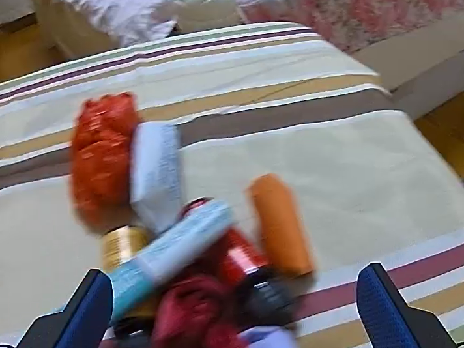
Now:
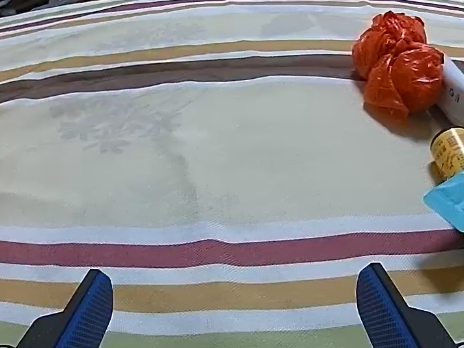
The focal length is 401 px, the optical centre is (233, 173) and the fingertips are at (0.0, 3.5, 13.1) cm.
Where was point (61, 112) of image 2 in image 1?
out of view
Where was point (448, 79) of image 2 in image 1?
[141, 163]
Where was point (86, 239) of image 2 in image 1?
out of view
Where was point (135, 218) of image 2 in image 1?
out of view
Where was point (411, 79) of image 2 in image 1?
[91, 176]
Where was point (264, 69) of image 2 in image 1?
[11, 177]
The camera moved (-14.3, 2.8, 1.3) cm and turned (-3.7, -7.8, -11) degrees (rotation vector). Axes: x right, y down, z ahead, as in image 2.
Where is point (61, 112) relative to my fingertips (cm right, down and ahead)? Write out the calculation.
In image 1: out of view, so can't triangulate
Estimated depth ≈ 23.7 cm
Right of the camera ≈ -11.0 cm
Down from the camera ≈ -3.9 cm
From the fingertips = (right, down, depth) − fingertips = (-11.0, -3.9, 23.7) − (0.0, 3.5, 13.1) = (-11.0, -7.4, 10.6) cm
Would the fingertips close on that exact spot? no
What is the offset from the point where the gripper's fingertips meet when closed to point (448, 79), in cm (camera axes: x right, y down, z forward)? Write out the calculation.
In image 1: (141, 163)
Lens distortion: too large to triangulate
Estimated depth ≈ 19.8 cm
Right of the camera ≈ 12.1 cm
Down from the camera ≈ -5.2 cm
From the fingertips = (right, down, depth) − fingertips = (12.1, -5.2, 19.8) − (0.0, 3.5, 13.1) = (12.1, -8.7, 6.7) cm
Would the fingertips close on that exact spot? no
